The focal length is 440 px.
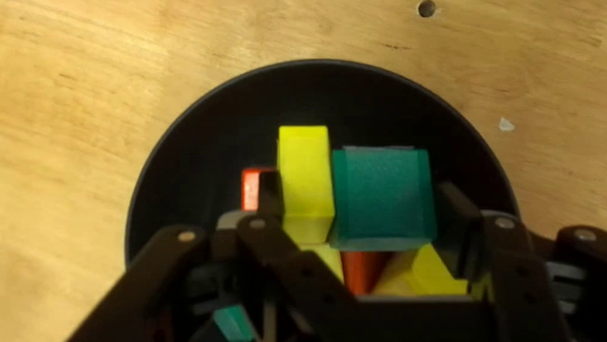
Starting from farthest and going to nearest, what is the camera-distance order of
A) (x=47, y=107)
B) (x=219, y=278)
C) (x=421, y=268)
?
(x=47, y=107) > (x=421, y=268) > (x=219, y=278)

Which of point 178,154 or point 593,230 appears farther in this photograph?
point 178,154

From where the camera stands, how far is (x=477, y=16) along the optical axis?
9.59 inches

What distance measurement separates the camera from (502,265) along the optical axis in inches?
3.95

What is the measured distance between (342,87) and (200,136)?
2.88 inches

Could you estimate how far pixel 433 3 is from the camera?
0.805ft

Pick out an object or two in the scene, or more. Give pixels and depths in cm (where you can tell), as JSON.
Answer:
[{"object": "red block", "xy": [250, 190]}, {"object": "small green block", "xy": [234, 324]}, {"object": "yellow block", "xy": [306, 177], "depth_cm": 16.2}]

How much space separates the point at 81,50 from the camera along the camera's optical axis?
264mm

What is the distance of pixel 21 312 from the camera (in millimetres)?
278

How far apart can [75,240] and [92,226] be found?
0.014 m

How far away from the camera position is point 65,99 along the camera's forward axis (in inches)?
10.51

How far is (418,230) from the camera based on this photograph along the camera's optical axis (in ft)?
0.507

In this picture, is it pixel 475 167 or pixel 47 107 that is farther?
pixel 47 107

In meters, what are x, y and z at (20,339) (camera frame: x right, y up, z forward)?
(-0.183, -0.109, 0.279)

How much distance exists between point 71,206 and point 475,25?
0.854 feet

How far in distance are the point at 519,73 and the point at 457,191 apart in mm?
129

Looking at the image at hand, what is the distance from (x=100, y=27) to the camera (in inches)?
10.33

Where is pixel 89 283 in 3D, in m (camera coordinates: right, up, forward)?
(-0.134, -0.070, 0.273)
